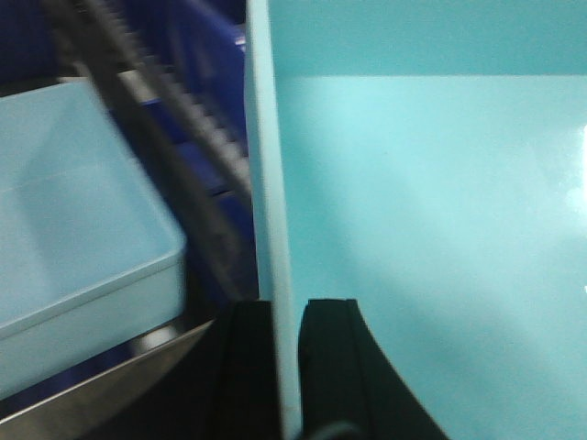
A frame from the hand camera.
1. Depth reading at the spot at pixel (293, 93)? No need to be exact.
Approximately 8 inches.
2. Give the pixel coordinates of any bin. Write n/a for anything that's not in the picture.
(431, 230)
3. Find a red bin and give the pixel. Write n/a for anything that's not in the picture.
n/a
